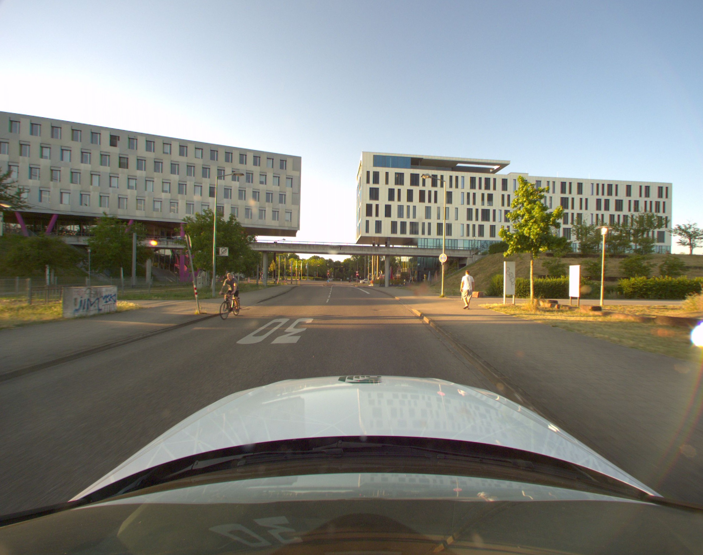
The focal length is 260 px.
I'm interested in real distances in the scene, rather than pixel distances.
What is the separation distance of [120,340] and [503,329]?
9.56 metres

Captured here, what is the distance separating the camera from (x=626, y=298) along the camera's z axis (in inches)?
736

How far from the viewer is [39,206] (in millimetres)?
44985

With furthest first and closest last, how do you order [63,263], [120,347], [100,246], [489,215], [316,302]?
[489,215], [100,246], [63,263], [316,302], [120,347]

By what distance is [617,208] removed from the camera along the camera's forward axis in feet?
200

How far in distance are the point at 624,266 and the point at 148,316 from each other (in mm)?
40443

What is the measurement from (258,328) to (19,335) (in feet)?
18.0

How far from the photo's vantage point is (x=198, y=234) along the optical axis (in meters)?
24.2

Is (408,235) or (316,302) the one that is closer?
(316,302)

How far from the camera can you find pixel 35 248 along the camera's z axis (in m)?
23.3

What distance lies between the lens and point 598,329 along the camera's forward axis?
6.80 m

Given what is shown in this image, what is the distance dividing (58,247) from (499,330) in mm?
41449

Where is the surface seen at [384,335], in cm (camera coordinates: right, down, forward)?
(74, 155, 691)

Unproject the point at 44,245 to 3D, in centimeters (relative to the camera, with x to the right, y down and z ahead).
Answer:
(-2873, -281, 2419)

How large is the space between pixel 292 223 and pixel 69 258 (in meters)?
35.2

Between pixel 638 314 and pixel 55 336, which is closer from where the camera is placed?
pixel 55 336

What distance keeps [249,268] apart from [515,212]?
97.1ft

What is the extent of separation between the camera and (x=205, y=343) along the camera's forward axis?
6254 millimetres

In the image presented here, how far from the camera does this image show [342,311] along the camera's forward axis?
1193cm

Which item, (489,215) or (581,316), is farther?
(489,215)

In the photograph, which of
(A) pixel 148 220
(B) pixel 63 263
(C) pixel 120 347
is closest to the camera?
(C) pixel 120 347

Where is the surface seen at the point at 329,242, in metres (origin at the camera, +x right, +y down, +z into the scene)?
(-4.37, -5.47, 43.48)

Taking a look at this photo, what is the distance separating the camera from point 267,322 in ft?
29.9
